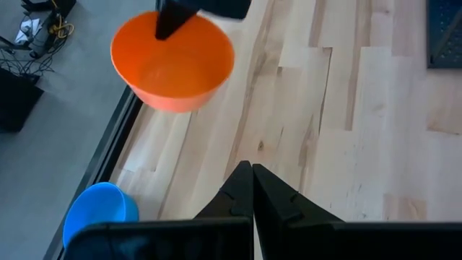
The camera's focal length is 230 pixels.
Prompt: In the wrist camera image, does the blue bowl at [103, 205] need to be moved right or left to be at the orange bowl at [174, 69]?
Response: right

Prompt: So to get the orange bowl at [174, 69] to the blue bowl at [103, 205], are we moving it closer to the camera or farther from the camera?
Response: farther

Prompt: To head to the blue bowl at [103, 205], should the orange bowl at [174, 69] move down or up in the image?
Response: down

